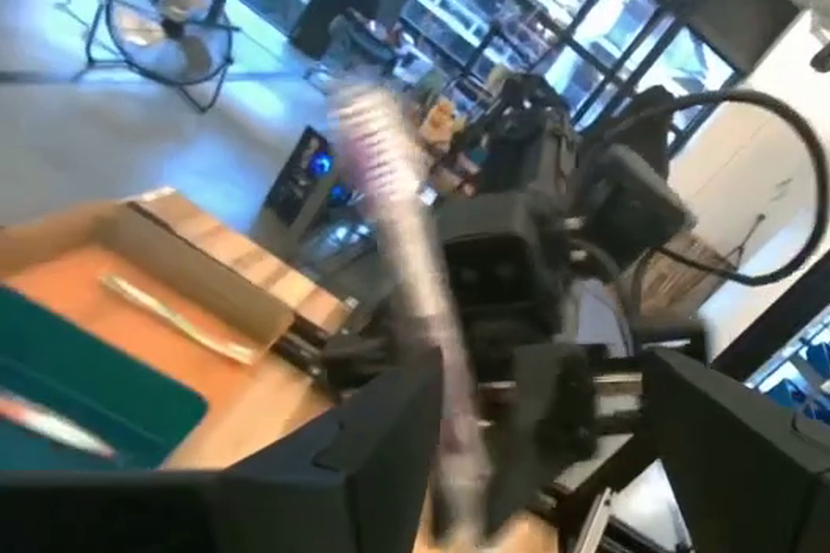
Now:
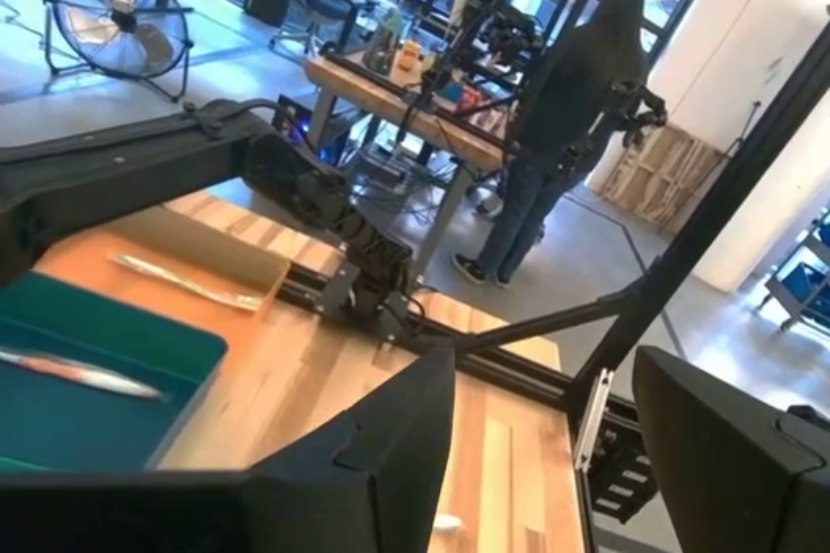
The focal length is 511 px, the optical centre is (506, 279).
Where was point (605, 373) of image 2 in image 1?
[609, 493]
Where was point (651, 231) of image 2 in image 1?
hidden
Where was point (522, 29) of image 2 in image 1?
[557, 109]
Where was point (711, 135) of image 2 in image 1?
[712, 239]
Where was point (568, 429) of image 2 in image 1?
[557, 547]
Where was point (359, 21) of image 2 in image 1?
[396, 70]
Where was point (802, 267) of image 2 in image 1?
[785, 383]
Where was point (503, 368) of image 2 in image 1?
hidden
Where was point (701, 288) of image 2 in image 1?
hidden
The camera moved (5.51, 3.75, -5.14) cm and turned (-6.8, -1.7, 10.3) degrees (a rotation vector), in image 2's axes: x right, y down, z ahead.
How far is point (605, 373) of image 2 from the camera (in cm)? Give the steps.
Match in image 1: (609, 493)
Lens distortion: small
Corrected for the turn = (609, 493) rotated by (6.8, 1.7, -10.3) degrees = (651, 404)
Parallax in x = 651 - 605 = 46 px
Pixels from centre = 651 - 506 = 145 px
Depth = (focal length × move right - pixels from centre × move ahead) / parallax = (511 × 5.51 - 145 × (-5.14)) / 46 = (2815.61 - (-745.3)) / 46 = 3560.91 / 46 = 77.4 cm
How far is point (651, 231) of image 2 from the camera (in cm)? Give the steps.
Match in image 1: hidden, so can't triangulate
Depth by eye ≈ 528.7 cm
